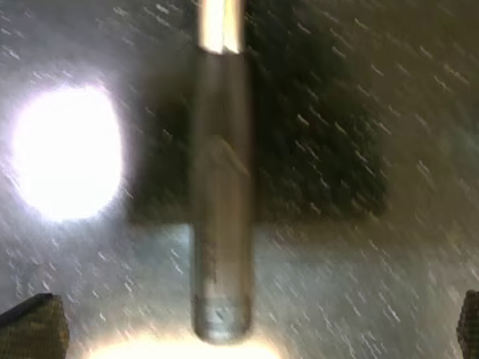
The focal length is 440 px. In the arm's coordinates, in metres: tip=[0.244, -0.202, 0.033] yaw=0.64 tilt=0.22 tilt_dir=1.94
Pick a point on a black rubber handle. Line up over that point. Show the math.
Black rubber handle: at (222, 187)
Going straight down, the gripper lands at: (259, 245)
Offset right in the image ~ -0.010 m
Offset up in the image ~ 0.021 m
Image right, in the arm's axes = (cos(yaw), sin(yaw)) = (cos(0.64), sin(0.64)) = (0.802, 0.597)
Image up, in the arm's axes = (-sin(yaw), cos(yaw)) = (-0.597, 0.802)
Move = offset right * image right + offset up * image up = -0.010 * (0.802, 0.597) + 0.021 * (-0.597, 0.802) = (-0.021, 0.011) m
Goal = tip + move = (0.244, -0.202) + (-0.021, 0.011) = (0.223, -0.191) m
Distance to move = sqrt((-0.021)**2 + 0.011**2) = 0.024 m
Lined up already (within 0.02 m)? 0.024 >= 0.02, so no
